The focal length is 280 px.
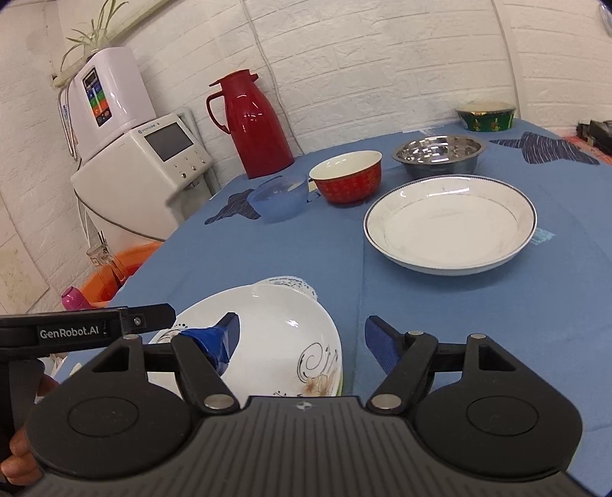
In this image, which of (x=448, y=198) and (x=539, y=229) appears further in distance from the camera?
(x=448, y=198)

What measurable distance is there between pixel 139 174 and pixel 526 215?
2.711 ft

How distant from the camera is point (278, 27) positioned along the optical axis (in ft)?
1.981

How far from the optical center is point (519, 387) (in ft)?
0.165

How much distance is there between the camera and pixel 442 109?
0.645 metres

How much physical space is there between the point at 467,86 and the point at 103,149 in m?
1.046

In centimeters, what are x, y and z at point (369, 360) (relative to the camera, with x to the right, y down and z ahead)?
(4.5, 7.8, 18.5)

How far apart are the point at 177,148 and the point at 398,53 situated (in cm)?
66.5

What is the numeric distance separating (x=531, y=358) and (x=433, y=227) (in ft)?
0.583

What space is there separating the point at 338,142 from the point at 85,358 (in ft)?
2.540

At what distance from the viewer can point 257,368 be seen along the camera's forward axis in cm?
20.4

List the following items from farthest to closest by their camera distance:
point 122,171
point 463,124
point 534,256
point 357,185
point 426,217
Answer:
point 122,171
point 463,124
point 357,185
point 426,217
point 534,256

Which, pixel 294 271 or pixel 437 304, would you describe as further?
pixel 294 271

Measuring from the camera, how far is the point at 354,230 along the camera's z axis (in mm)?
340

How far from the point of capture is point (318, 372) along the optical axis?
6.92 inches

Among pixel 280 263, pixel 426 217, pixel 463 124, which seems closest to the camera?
pixel 426 217

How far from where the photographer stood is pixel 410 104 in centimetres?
66.1

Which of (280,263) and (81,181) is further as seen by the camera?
(81,181)

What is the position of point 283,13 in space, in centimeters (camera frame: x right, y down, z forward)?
(-6.0, -64.0, 57.7)

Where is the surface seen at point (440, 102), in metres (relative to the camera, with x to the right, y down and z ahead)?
(0.365, -0.396, 0.637)

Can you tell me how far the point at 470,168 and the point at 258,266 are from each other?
0.312 metres

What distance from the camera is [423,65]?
59.1 centimetres

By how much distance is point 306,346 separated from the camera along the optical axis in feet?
0.645
